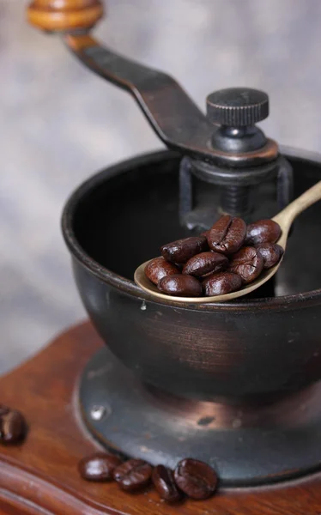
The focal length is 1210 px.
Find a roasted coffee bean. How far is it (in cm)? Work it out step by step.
Location: (184, 249)
Opposite edges: (162, 255), (206, 242)
Span in pixels = √((206 - 162)² + (255 - 242)²) = 46 px
Physical span ≈ 1.2 cm
Depth = focal length × physical span / span in pixels = 1210 × 1.2 / 46 = 31.6 cm
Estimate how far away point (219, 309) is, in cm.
29.8
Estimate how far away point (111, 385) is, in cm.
36.4
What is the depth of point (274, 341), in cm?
30.6
